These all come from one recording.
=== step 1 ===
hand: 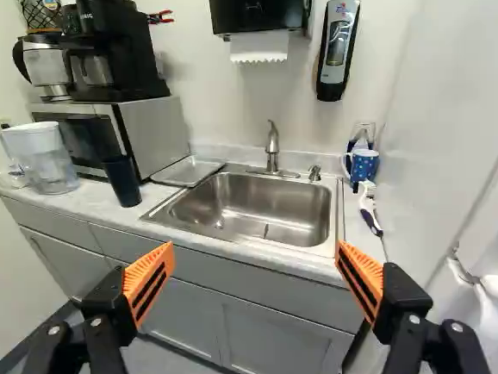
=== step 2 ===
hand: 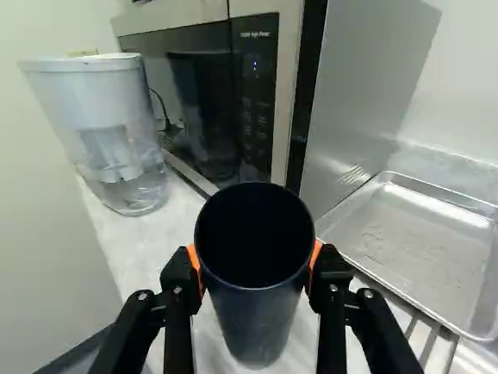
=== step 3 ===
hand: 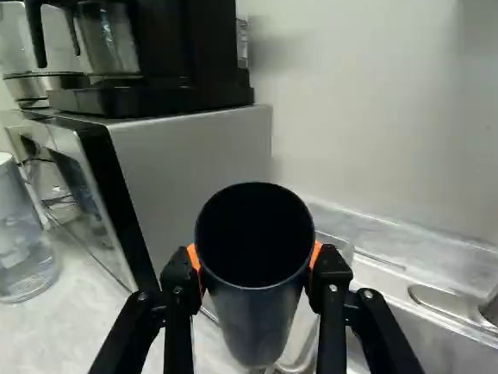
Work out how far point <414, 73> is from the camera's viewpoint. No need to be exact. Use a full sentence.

Seen from the camera, point <414, 73> lies at a depth of 0.36 m.

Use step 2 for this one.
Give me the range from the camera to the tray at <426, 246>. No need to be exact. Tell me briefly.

The scene depth at the tray at <426, 246> is 0.32 m.

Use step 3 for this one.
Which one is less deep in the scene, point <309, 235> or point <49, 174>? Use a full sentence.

Between point <309, 235> and point <49, 174>, the one closer to the camera is point <309, 235>.

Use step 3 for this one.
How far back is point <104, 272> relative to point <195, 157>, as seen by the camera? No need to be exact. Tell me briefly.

Depth-wise, point <104, 272> exceeds point <195, 157> by 0.12 m.

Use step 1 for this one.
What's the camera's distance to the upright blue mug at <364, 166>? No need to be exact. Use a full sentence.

The estimated depth of the upright blue mug at <364, 166> from the camera is 0.74 m.

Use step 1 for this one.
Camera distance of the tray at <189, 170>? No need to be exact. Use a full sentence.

From the lens, the tray at <189, 170> is about 1.00 m away.

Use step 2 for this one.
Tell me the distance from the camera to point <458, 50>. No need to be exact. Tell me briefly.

In camera coordinates, point <458, 50> has a depth of 0.37 m.

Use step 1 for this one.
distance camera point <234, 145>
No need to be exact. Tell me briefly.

The distance from the camera to point <234, 145> is 1.08 m.

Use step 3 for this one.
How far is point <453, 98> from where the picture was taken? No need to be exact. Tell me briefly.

The depth of point <453, 98> is 0.34 m.

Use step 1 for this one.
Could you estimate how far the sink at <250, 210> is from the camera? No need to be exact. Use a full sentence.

Measured from the camera, the sink at <250, 210> is 1.01 m away.

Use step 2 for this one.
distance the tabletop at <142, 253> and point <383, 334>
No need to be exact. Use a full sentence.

The 3D distance between the tabletop at <142, 253> and point <383, 334> comes to 0.34 m.

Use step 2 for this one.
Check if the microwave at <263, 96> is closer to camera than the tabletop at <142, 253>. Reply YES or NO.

YES

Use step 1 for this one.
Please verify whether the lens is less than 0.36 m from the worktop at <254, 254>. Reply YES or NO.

NO

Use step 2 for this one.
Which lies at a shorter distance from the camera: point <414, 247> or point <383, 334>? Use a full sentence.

Comparing point <414, 247> with point <383, 334>, the nearer to the camera is point <383, 334>.

